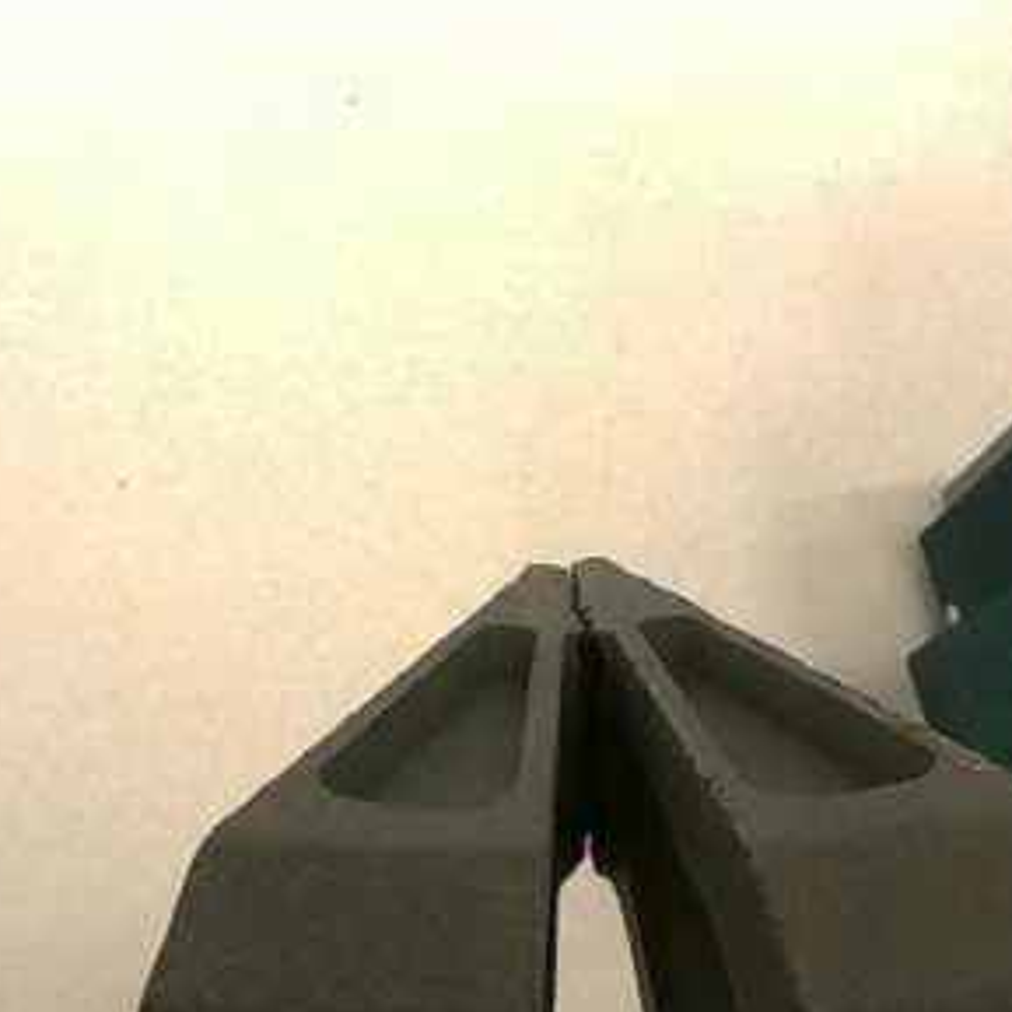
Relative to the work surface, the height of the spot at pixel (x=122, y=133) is 0 inches.
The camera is 16 inches above the work surface.
